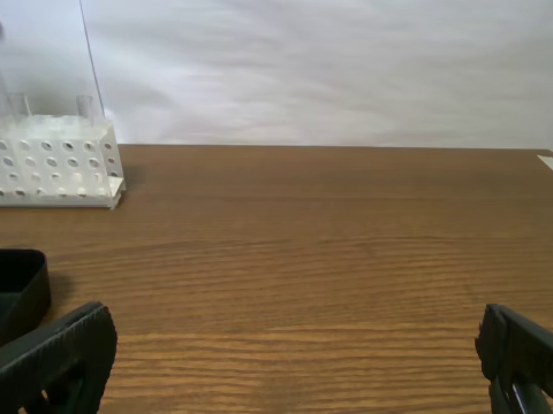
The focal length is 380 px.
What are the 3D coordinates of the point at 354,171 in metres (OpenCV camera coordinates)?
(0.118, -0.053, 0.564)

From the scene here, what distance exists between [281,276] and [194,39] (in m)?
0.377

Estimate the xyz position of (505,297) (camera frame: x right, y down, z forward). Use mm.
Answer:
(218, 86, 347)

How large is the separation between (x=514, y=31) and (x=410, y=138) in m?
0.219

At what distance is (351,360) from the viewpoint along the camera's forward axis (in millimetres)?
285

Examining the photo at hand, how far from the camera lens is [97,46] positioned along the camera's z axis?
1.780ft

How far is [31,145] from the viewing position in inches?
16.38

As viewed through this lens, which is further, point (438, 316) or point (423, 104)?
point (423, 104)

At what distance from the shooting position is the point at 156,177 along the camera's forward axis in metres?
0.525

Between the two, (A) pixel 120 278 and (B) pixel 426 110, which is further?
(B) pixel 426 110

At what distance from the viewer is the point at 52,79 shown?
0.562 metres

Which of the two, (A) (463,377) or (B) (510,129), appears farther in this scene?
(B) (510,129)

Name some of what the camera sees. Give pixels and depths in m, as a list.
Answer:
- white wall (366,58): 0.573 m

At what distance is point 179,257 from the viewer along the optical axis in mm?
386

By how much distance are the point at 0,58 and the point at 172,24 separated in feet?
0.795

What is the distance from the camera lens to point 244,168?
558mm

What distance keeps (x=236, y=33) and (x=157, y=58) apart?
0.120 m

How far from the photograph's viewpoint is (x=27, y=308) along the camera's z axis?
280 millimetres
